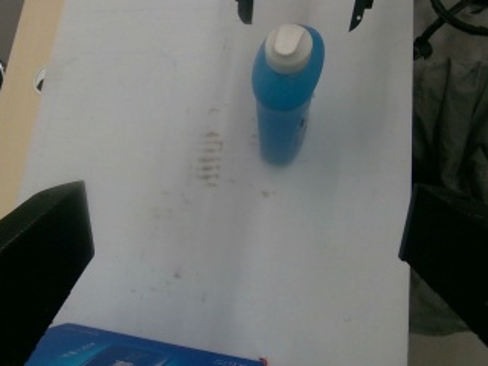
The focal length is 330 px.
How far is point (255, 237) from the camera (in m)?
0.393
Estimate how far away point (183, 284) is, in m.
0.396
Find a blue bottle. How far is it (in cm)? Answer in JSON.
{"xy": [287, 70], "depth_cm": 23.3}
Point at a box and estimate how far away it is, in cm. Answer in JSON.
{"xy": [73, 345], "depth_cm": 32.9}
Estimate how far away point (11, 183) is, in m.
0.488
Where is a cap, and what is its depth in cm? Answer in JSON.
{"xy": [288, 41], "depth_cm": 22.1}
